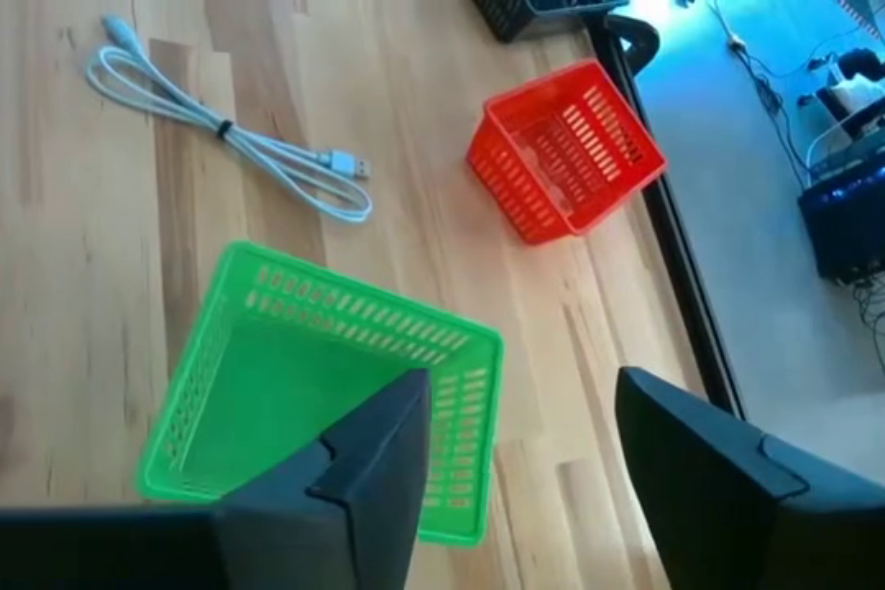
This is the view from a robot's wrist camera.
Q1. left or right: which way does the red basket near (564, 153) go to reach the green basket near (304, 337)?
A1. left

Q2. Seen from the camera, does the red basket near (564, 153) have to move closer or farther to get over to the green basket near (304, 337)?
A2. closer

